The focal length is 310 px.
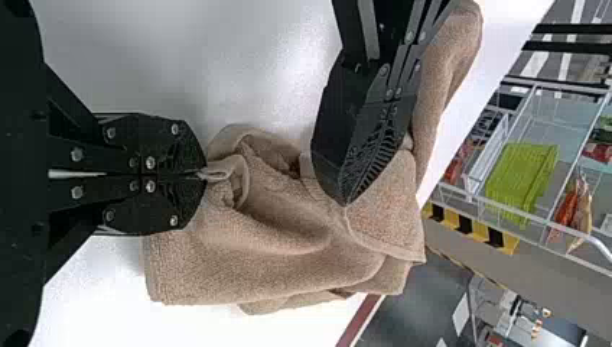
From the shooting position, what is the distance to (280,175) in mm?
233

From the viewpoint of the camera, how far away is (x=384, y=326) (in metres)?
3.114

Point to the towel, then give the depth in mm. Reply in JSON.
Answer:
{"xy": [289, 237], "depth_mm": 237}

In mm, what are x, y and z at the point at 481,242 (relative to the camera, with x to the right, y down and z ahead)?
(1135, 465, 2073)

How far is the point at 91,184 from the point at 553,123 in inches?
82.78

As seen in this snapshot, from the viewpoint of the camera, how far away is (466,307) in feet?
20.759

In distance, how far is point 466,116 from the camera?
544 mm

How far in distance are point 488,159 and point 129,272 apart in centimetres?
209.7

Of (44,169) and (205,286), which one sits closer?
(44,169)

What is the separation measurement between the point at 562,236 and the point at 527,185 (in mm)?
250

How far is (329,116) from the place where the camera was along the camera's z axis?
171 millimetres

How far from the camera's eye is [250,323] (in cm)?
31.3

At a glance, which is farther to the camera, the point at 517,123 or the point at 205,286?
the point at 517,123

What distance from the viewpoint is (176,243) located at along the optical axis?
201 millimetres

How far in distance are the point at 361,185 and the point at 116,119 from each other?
0.462 feet

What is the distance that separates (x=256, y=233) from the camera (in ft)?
0.715

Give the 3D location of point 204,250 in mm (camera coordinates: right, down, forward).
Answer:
(-73, 54, 215)
